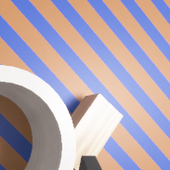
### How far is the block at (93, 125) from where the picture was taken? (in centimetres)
20.3 centimetres

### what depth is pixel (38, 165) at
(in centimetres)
17.3 centimetres

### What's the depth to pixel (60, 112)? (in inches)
6.2 inches

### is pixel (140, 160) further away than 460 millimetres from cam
no

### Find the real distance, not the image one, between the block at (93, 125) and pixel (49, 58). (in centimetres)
6.5 centimetres

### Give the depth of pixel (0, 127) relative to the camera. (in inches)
7.1 inches

